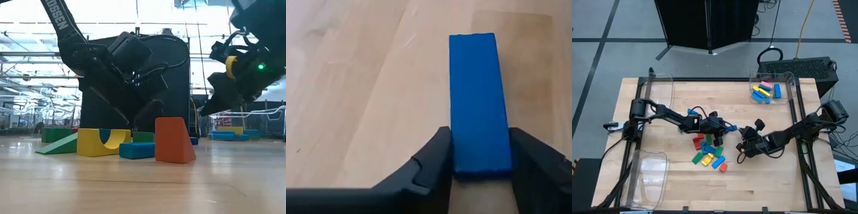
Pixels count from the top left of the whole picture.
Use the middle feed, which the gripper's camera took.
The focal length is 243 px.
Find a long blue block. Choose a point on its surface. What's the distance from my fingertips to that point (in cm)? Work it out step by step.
Where the fingertips would meet: pixel (476, 143), depth ≈ 11.0 cm
Long blue block: pixel (474, 92), depth ≈ 10.8 cm
Ahead = object depth - fingertip depth = 10.8 - 11.0 = -0.2 cm
Right of the fingertips ≈ -0.1 cm
Down from the fingertips ≈ -2.3 cm
Total distance = √(ahead² + right² + down²) = √((-0.2)² + (-0.1)² + (-2.3)²) = 2.3 cm
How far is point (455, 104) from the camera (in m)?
0.106
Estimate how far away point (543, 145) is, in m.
0.084
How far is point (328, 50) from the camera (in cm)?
14.7
